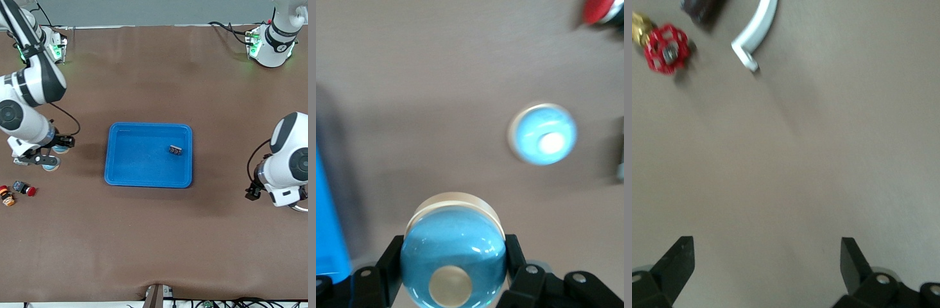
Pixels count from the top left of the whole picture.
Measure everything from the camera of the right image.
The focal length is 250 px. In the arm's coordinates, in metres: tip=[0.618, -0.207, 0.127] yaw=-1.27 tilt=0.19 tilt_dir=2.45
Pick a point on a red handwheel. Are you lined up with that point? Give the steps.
Red handwheel: pixel (666, 47)
Where the gripper would land: (791, 188)
Offset right in the image ~ -0.121 m
Offset up in the image ~ 0.155 m
Image right, in the arm's axes = (cos(yaw), sin(yaw)) = (cos(-1.27), sin(-1.27)) = (0.296, -0.955)
Image up, in the arm's axes = (-sin(yaw), cos(yaw)) = (0.955, 0.296)
Move = offset right * image right + offset up * image up = -0.121 * (0.296, -0.955) + 0.155 * (0.955, 0.296) = (0.112, 0.161) m
New position = tip + move = (0.618, -0.207) + (0.112, 0.161) = (0.730, -0.046) m
Distance to move = sqrt(0.112**2 + 0.161**2) = 0.196 m
Lined up (within 0.02 m)? 0.196 >= 0.02, so no
